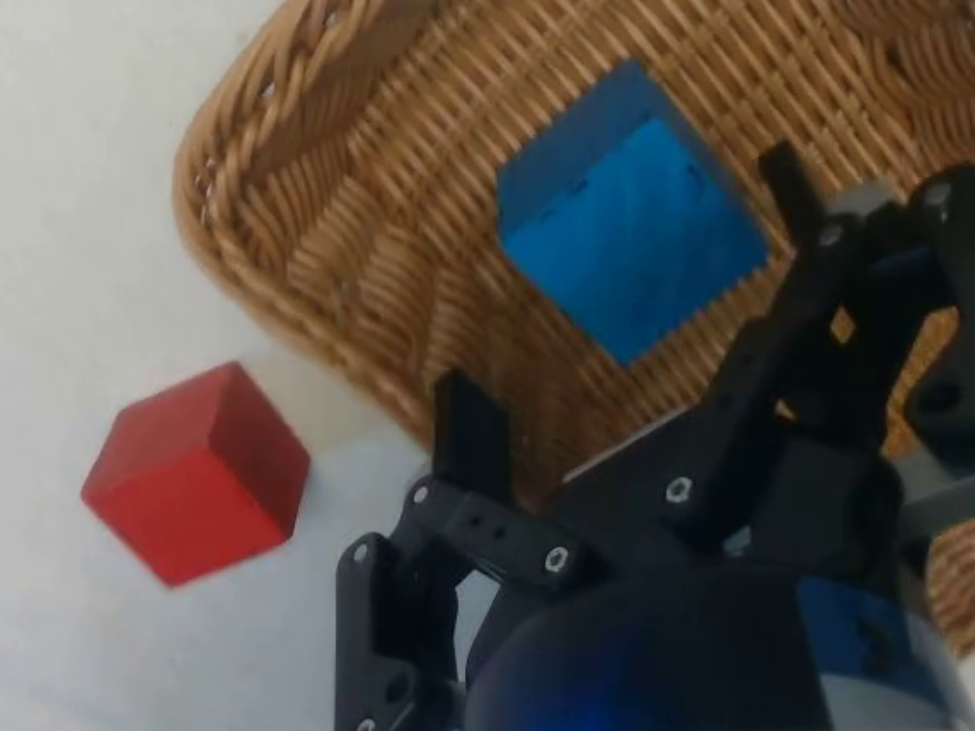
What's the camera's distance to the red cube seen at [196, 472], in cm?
Somewhere near 32.5 centimetres.
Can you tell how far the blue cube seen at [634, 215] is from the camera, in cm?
That's 25.2 centimetres.
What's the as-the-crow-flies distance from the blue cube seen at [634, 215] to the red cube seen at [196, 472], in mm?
Best guess: 160 millimetres.
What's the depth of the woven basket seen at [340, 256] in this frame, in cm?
It's roughly 29.3 centimetres from the lens.
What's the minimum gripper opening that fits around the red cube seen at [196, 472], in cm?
Probably around 6.6 centimetres.
